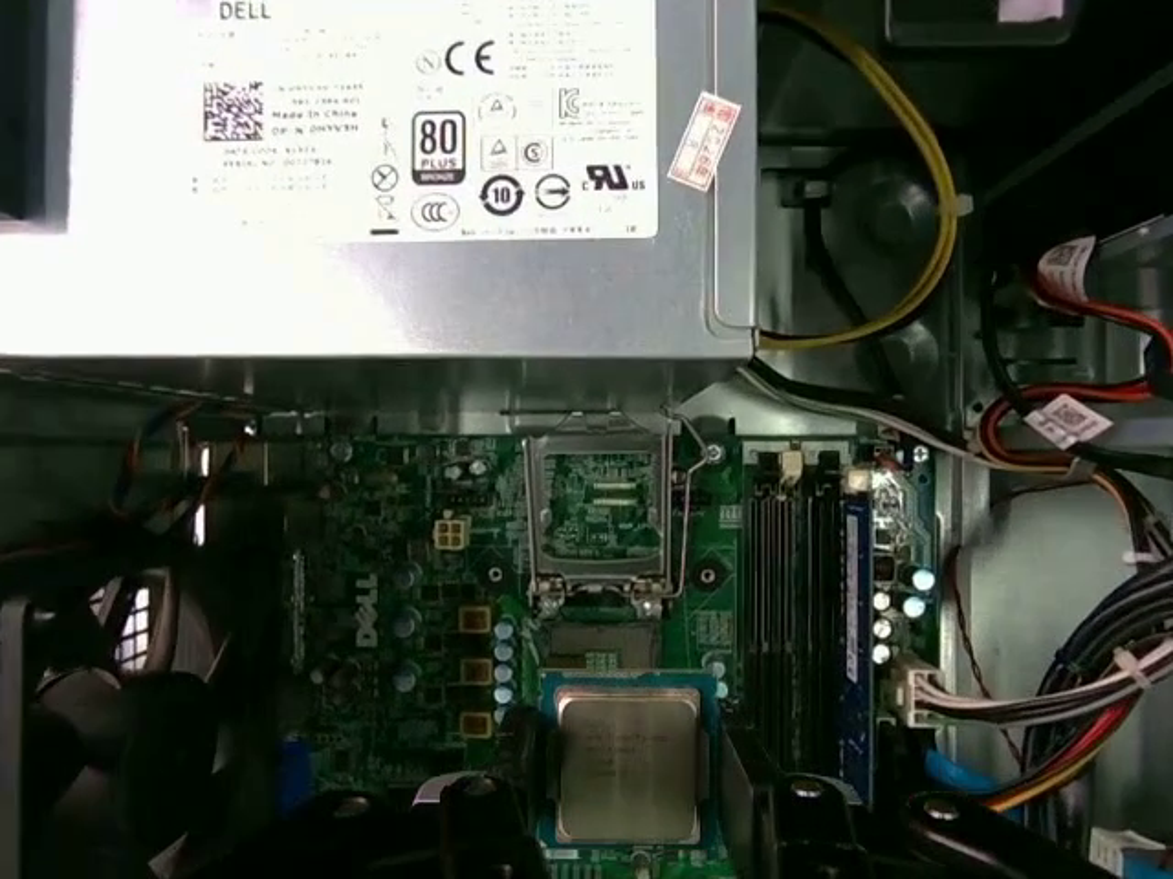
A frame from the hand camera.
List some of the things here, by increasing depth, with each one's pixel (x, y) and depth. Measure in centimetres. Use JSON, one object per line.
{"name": "silver power supply unit", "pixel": [490, 206], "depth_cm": 11.6}
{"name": "black cooling fan", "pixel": [140, 733], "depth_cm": 15.2}
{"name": "red cable", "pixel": [1135, 390], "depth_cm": 18.6}
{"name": "red cable", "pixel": [1106, 724], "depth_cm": 19.6}
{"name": "black cable bundle", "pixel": [1135, 614], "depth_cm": 19.8}
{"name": "red cable", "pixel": [1041, 290], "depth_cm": 20.6}
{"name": "blue RAM stick", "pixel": [856, 727], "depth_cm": 23.2}
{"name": "metal CPU socket bracket", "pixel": [644, 583], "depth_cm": 25.4}
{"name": "green computer motherboard", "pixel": [435, 583], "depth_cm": 25.8}

